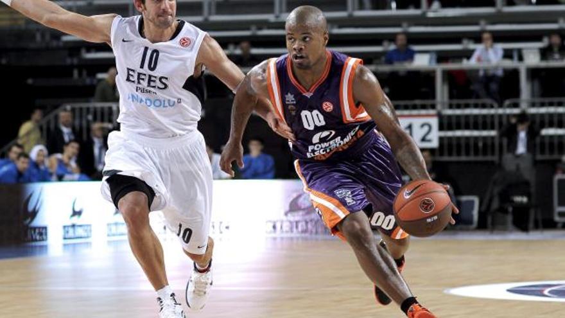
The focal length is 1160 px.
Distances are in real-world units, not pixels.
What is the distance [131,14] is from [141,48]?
16.5 metres

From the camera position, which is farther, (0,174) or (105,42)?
(0,174)

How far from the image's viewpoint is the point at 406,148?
672 centimetres

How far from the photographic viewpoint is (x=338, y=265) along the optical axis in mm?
12492

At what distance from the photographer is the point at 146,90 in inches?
291

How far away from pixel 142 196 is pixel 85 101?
51.2 feet

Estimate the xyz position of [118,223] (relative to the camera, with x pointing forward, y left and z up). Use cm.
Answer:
(1683, 237, -93)

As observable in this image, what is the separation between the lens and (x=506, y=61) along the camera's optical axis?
20219 mm

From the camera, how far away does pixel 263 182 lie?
57.4ft

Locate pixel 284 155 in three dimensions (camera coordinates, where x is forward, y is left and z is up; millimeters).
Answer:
(20422, -28, 68)

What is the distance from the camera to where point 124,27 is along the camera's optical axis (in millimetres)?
7605

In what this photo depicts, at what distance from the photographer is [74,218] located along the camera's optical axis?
16.2m

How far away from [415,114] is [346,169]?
12.0m

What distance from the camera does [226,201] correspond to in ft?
56.1

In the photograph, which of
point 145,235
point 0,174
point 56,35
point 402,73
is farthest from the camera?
point 56,35

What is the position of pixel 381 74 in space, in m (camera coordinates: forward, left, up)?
(20.45, -1.73, 1.49)

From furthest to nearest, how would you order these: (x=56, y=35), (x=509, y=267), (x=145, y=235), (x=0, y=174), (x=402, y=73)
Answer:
(x=56, y=35), (x=402, y=73), (x=0, y=174), (x=509, y=267), (x=145, y=235)

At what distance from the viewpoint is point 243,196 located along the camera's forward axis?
17312 millimetres

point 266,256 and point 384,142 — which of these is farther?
point 266,256

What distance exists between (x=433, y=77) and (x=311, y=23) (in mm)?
13657

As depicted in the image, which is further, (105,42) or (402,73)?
(402,73)

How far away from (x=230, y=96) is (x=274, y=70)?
13.5 meters

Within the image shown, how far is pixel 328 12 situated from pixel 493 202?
20.8ft
